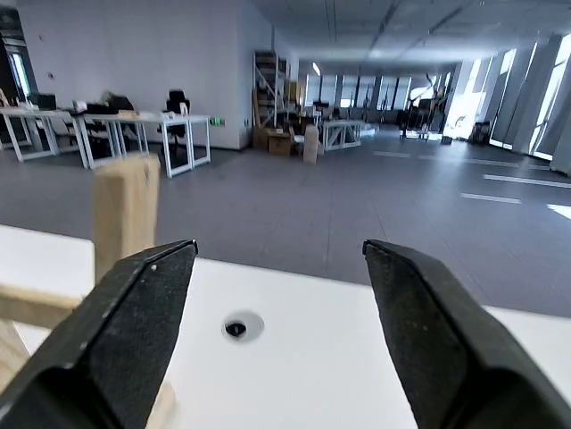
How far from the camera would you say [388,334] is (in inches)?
3.31

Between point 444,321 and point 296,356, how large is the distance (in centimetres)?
30.3

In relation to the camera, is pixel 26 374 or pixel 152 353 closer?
pixel 26 374

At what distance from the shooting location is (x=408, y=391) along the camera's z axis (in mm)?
72

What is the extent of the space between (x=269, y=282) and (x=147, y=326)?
0.388 meters

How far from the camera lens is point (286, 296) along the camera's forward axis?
0.426m

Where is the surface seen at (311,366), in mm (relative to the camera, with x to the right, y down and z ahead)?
(34, 157, 317)

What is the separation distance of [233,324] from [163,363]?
30.6 centimetres

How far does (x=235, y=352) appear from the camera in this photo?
1.083 ft

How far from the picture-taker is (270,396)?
28.3cm

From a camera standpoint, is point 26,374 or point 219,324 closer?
point 26,374

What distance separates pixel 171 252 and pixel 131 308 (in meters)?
0.024

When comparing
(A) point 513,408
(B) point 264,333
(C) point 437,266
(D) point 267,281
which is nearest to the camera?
(A) point 513,408

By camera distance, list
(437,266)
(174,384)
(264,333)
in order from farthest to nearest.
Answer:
(264,333) → (174,384) → (437,266)

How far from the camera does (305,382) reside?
0.299m

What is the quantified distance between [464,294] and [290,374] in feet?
0.945

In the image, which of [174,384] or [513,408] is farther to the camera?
[174,384]

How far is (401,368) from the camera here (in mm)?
75

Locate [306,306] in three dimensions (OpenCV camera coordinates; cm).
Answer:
(3.6, 11.1, 40.7)

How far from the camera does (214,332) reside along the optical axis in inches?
14.01

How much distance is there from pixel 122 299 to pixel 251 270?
0.424 metres

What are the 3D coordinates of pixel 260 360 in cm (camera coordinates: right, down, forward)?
(-2.6, 15.2, 32.1)

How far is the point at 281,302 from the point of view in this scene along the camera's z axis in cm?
41.3
